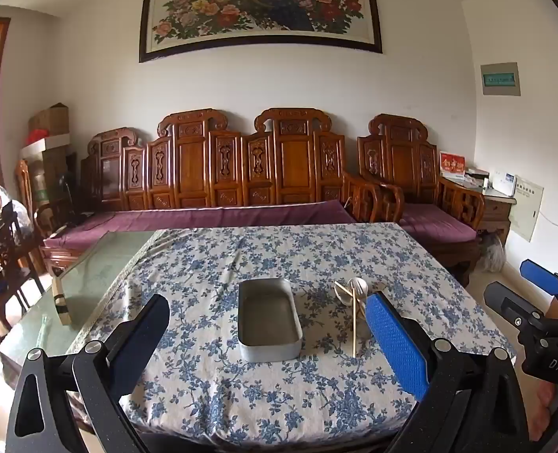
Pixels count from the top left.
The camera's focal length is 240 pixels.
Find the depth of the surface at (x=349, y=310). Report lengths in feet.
1.8 feet

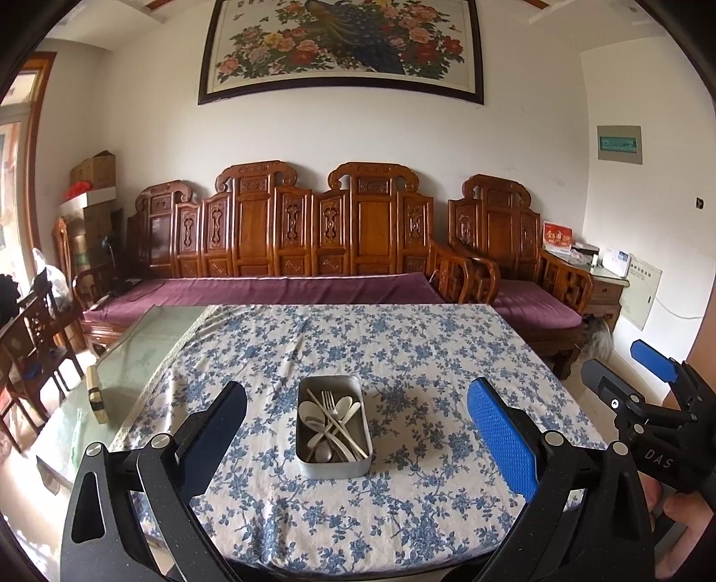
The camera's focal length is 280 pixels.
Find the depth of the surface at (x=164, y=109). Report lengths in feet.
3.8 feet

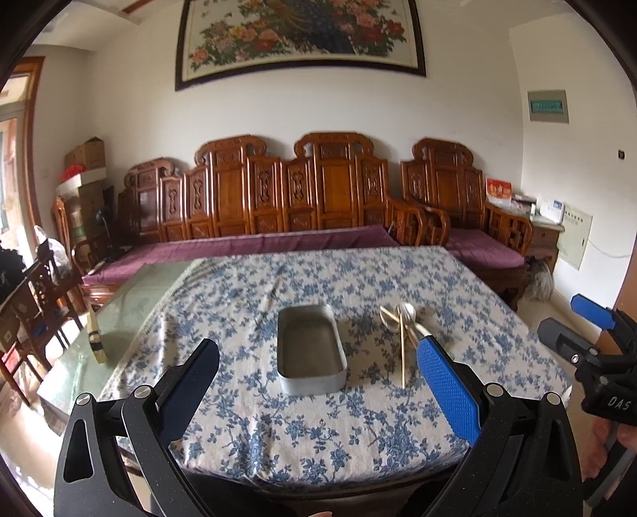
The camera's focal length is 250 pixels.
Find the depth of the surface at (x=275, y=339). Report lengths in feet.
1.7 feet

